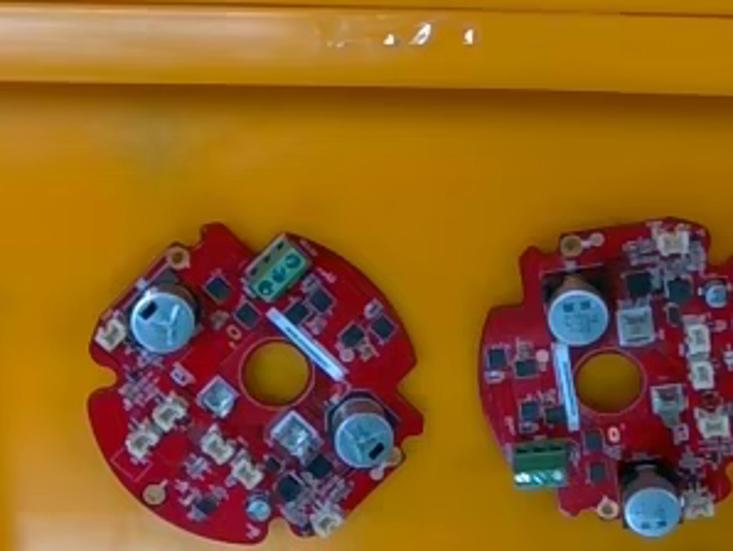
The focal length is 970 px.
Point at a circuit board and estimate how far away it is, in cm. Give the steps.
Position in the image: (178, 416)
Opposite edges: (140, 275), (362, 498)
Size in pixels = sqrt((362 - 140)**2 + (498 - 275)**2) = 315 px
Physical size ~ 9.1 cm
Depth = focal length * physical size / size in pixels = 970 * 9.1 / 315 = 28.0 cm
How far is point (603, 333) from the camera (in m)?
0.272
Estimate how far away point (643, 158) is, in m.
0.263
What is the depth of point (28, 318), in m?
0.275
